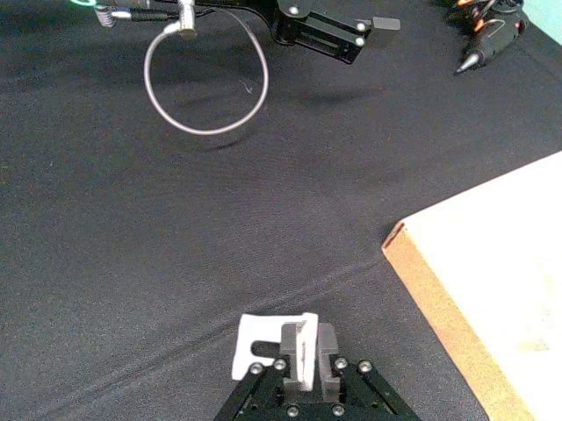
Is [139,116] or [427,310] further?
[139,116]

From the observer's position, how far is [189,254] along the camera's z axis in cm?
22.6

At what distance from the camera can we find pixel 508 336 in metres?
0.21

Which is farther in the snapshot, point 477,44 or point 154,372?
point 477,44

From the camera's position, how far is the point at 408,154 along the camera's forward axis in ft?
0.93

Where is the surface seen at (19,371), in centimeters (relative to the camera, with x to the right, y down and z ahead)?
(-14.1, 8.7, 18.5)

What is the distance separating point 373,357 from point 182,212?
15.5cm

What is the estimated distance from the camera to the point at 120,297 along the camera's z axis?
0.21 m

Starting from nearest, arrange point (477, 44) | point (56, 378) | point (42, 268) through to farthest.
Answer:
point (56, 378) → point (42, 268) → point (477, 44)

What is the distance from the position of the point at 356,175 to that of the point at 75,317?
0.21m

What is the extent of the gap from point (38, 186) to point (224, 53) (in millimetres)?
195

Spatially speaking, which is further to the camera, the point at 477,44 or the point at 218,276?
the point at 477,44

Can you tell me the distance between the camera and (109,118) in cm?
27.6

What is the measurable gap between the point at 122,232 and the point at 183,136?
0.09 meters

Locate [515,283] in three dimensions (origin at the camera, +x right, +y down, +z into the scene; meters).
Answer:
(0.159, 0.049, 0.232)

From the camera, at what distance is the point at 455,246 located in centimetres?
24.1

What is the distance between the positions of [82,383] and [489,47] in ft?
1.41

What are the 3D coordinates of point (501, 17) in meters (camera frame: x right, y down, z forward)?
(0.222, -0.194, 0.344)

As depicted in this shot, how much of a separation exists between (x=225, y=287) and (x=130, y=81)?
204mm

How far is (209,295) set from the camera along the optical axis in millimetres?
214

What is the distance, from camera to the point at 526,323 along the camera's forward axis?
0.22m

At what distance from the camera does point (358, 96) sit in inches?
12.31

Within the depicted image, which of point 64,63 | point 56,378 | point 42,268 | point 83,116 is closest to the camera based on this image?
point 56,378
